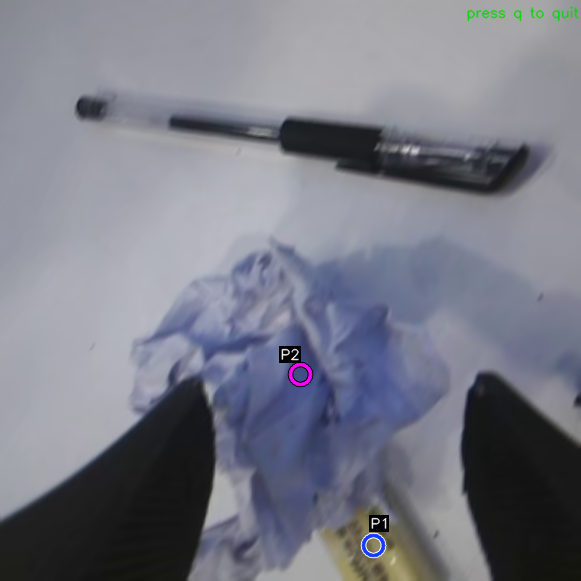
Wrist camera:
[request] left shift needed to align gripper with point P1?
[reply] No.
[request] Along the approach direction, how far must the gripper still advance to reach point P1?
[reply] 15 millimeters.
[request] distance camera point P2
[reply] 131 millimeters.
